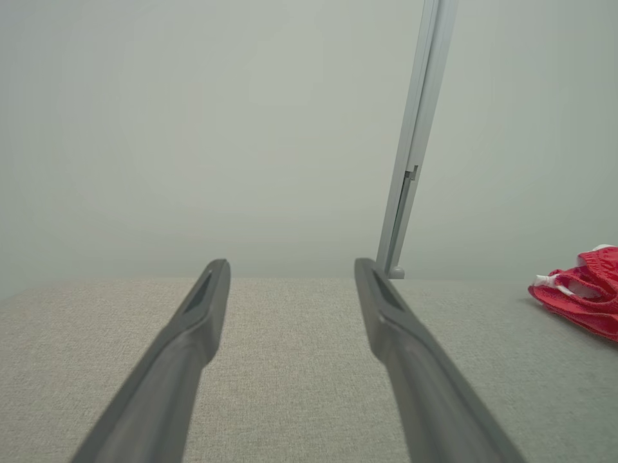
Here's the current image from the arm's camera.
What depth would a depth sensor at the camera report for pixel <253, 148>? Report lengths in centimetres.
67.8

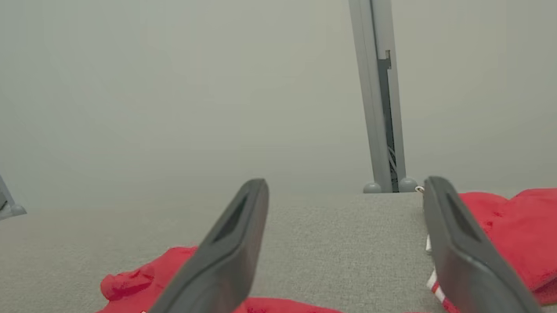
What depth would a depth sensor at the camera report for pixel <94, 225>? Report lengths in centimetres.
55.1

